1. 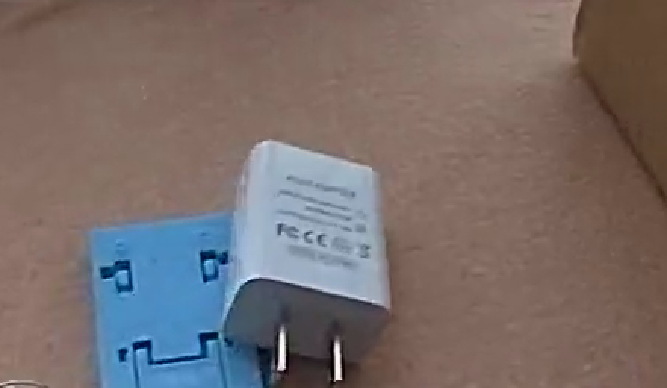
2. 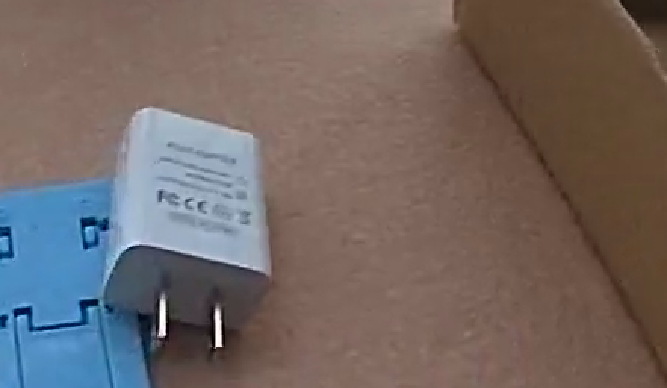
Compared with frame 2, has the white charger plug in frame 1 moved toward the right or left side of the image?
right
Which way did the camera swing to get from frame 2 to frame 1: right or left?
left
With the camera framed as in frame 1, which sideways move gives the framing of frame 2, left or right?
right
